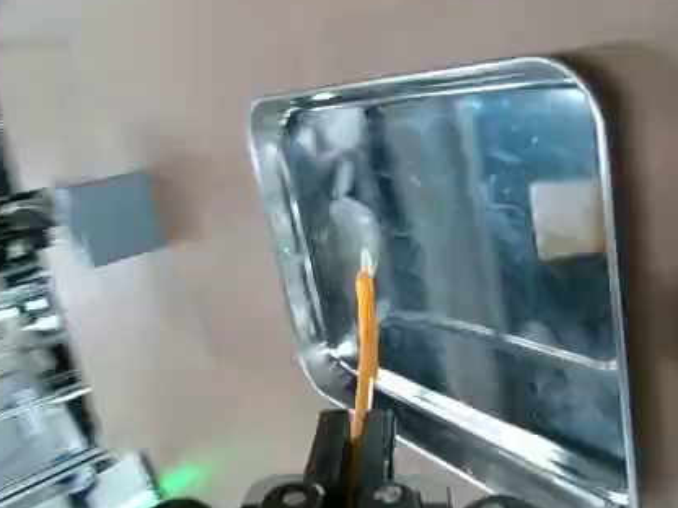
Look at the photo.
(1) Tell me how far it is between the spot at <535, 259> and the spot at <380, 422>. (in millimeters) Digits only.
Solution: 145
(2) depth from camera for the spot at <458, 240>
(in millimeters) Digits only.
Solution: 303
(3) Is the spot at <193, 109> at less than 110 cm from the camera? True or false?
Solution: True.
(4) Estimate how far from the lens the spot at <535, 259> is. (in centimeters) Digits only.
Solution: 26.3
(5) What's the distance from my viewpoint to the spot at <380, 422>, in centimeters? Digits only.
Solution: 14.4
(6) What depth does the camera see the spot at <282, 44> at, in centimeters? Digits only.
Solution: 38.7
